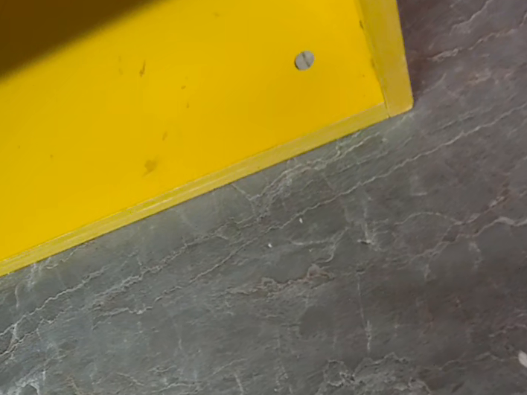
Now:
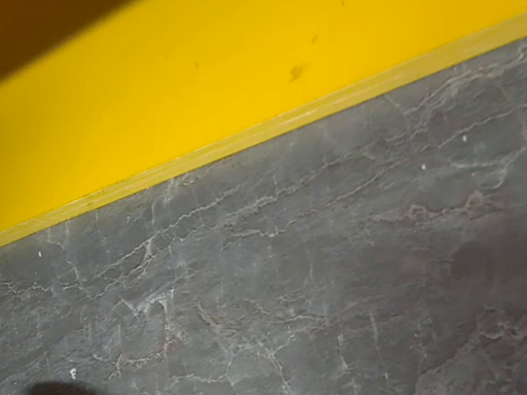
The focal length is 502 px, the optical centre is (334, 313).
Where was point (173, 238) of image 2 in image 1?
[41, 321]
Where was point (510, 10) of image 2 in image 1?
[324, 119]
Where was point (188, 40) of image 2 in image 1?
[41, 132]
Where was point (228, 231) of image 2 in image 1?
[96, 311]
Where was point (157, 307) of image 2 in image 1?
[29, 390]
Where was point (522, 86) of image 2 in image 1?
[341, 177]
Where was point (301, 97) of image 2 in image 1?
[157, 187]
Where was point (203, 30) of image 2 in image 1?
[55, 124]
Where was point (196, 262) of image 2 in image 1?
[67, 342]
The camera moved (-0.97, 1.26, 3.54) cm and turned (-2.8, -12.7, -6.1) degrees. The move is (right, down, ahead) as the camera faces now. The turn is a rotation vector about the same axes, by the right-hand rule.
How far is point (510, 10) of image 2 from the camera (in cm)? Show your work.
Same point in image 1: (324, 119)
Lens distortion: small, but non-square pixels can throw off triangulation
Depth ≈ 18.4 cm
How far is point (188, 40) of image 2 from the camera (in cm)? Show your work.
Same point in image 1: (41, 132)
Lens distortion: small, but non-square pixels can throw off triangulation
Depth ≈ 25.8 cm
